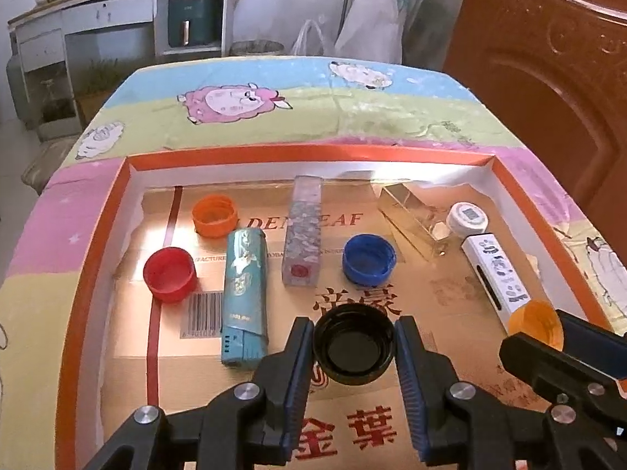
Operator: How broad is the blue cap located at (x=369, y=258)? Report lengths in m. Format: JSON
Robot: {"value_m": 0.031}
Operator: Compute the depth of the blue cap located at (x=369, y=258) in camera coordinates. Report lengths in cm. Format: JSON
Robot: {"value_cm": 20.0}
